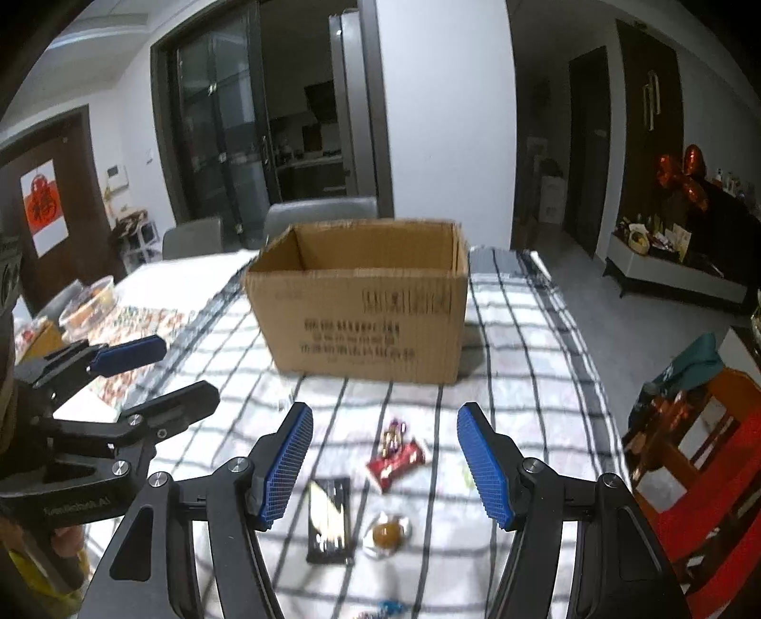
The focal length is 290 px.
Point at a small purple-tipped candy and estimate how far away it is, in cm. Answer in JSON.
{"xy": [394, 435], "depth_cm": 27.3}
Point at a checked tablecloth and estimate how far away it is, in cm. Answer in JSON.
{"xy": [523, 362], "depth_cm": 35.7}
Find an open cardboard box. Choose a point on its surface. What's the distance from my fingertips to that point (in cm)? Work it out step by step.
Where the fingertips would meet: pixel (387, 408), depth ≈ 12.9 cm
Open cardboard box: pixel (361, 300), depth ≈ 27.5 cm
Forward = object depth - fingertip depth = 27.5 - 12.9 = 14.6 cm
Right of the fingertips ≈ -2.3 cm
Down from the fingertips ≈ -6.3 cm
Total distance = sqrt(forward^2 + right^2 + down^2) = sqrt(14.6^2 + (-2.3)^2 + (-6.3)^2) = 16.1 cm
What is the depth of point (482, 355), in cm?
37.4
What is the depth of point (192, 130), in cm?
129.9
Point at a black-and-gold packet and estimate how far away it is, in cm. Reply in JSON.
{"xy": [330, 521], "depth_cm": 21.7}
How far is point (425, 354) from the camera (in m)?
0.308
